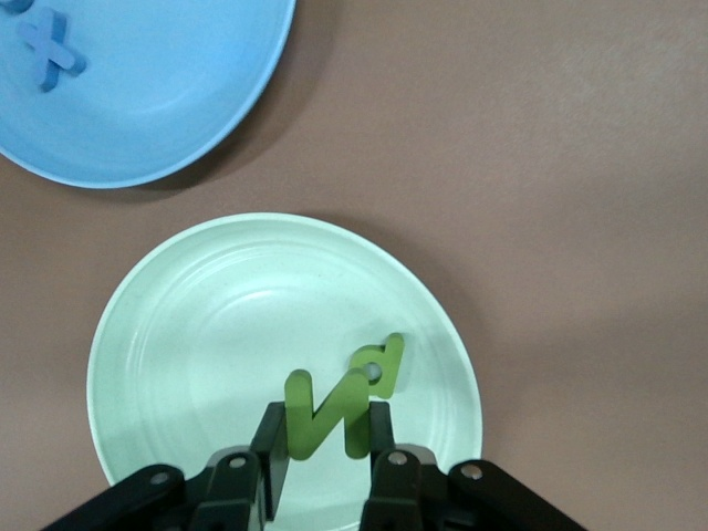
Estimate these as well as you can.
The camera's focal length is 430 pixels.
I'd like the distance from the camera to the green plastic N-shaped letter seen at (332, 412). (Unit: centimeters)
It's about 14.8 centimeters away.

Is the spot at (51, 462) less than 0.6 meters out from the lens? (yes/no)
Yes

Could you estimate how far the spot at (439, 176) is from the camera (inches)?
It's roughly 8.2 inches from the lens.

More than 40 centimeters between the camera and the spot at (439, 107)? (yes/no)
No

